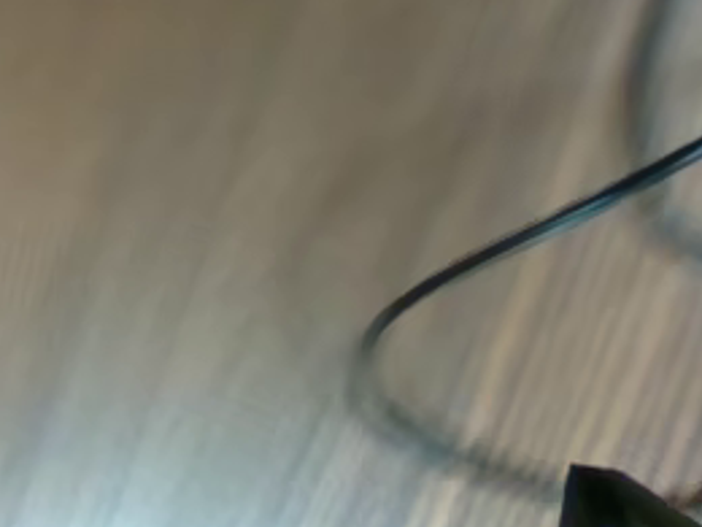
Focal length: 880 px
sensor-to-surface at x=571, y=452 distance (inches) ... 9.7
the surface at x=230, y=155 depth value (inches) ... 9.2
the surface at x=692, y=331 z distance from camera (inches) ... 9.3
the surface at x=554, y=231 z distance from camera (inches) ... 9.2
